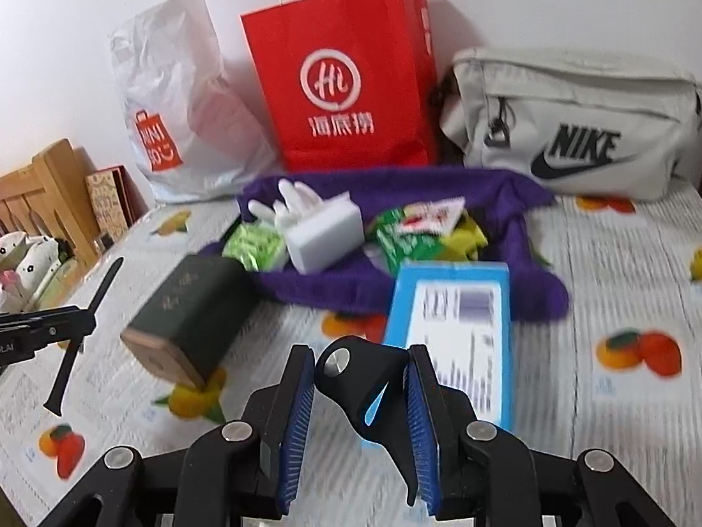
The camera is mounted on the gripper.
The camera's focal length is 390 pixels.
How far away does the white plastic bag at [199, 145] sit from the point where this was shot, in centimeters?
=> 52.0 cm from the camera.
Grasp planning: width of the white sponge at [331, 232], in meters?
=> roughly 0.058 m
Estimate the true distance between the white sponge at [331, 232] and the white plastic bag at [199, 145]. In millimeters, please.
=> My estimate is 272 mm.
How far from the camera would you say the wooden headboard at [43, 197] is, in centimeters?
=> That's 93.1 cm.
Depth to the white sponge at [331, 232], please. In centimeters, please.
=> The white sponge at [331, 232] sits about 39.9 cm away.
